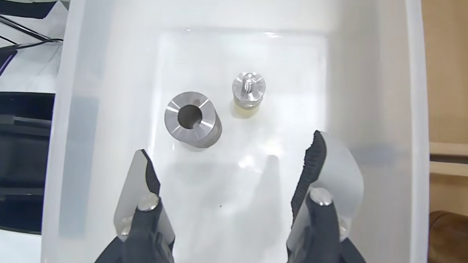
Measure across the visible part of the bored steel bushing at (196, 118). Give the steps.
Physical size ~ 3.7 cm
Endpoints: (169, 132), (215, 109)
Size in the image = sqrt((215 - 169)**2 + (132 - 109)**2) = 51 px
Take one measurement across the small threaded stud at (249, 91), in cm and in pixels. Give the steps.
Physical size ~ 2.4 cm
Endpoints: (232, 91), (265, 91)
Size in the image = 265 - 232 = 33 px
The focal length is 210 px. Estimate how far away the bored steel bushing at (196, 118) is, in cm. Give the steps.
Depth = focal length * physical size / size in the image = 210 * 3.7 / 51 = 15.2 cm
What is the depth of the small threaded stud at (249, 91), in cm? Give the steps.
Depth = focal length * physical size / size in the image = 210 * 2.4 / 33 = 15.3 cm
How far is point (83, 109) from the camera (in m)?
0.14
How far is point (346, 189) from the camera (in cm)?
8.7
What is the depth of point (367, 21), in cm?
14.1
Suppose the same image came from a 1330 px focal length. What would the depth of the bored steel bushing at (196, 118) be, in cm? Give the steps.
Depth = focal length * physical size / size in the image = 1330 * 3.7 / 51 = 96.5 cm
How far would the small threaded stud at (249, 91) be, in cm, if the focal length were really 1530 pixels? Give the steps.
Depth = focal length * physical size / size in the image = 1530 * 2.4 / 33 = 111.3 cm
